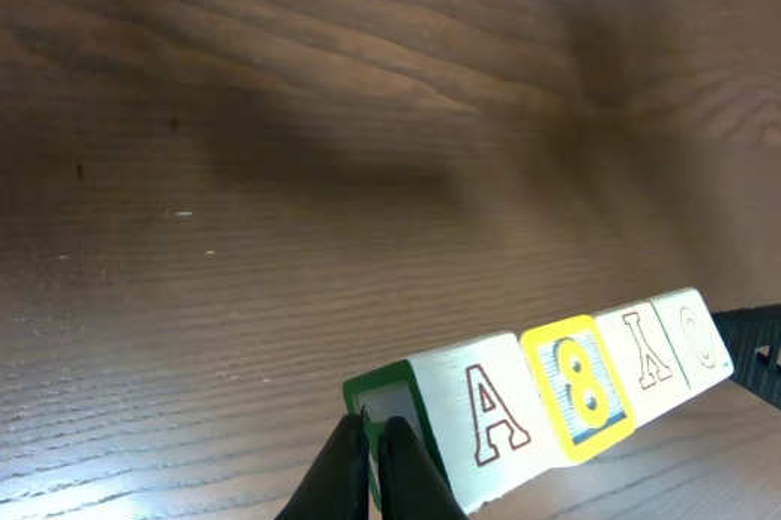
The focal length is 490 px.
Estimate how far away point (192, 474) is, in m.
0.191
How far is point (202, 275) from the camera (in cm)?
19.4
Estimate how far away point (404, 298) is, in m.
0.245
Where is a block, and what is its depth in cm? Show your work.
Location: (691, 329)
Endpoints: (674, 292), (714, 384)
Apparent span = √((714 - 674)² + (384 - 292)²) = 100 px
Real span ≈ 2.9 cm
Depth = focal length × real span / apparent span = 490 × 2.9 / 100 = 14.2 cm
